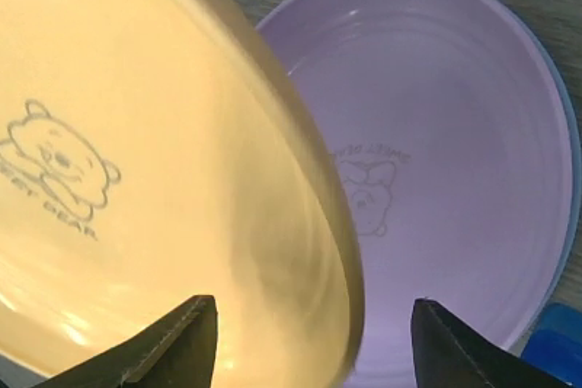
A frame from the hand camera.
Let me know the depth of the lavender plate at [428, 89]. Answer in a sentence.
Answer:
The lavender plate at [428, 89] is at a depth of 25.9 cm.
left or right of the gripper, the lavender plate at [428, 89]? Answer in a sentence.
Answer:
The side of the gripper that the lavender plate at [428, 89] is on is the right.
